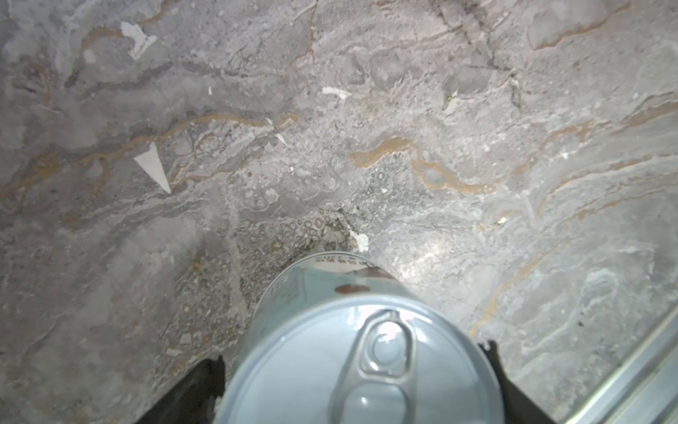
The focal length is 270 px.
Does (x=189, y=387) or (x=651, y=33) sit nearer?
(x=189, y=387)

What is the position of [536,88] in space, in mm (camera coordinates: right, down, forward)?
(102, -60, 142)

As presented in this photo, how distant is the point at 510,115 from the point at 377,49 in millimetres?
75

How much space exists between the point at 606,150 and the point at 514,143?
0.06 meters

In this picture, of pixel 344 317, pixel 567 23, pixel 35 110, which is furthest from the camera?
pixel 567 23

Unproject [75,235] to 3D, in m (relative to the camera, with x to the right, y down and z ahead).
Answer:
(-0.106, 0.009, 0.111)

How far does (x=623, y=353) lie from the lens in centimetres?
15.5

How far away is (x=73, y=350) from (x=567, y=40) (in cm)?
26.8

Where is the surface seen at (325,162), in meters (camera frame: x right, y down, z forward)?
(-0.006, -0.021, 0.126)

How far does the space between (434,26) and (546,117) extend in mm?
74

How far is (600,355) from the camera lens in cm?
15.2

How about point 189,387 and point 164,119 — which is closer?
point 189,387

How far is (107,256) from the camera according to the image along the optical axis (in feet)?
0.37

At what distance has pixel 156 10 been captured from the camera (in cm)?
11.4

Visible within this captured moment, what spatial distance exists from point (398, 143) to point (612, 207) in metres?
0.13

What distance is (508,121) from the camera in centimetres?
14.0

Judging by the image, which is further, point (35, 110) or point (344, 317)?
point (35, 110)

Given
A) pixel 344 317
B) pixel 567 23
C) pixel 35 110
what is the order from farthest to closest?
1. pixel 567 23
2. pixel 35 110
3. pixel 344 317

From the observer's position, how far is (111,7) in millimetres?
111

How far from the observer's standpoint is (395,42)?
13.0cm

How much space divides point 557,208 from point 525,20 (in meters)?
0.09

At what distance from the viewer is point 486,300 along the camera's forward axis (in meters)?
0.14

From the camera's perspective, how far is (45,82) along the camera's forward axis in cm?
10.8
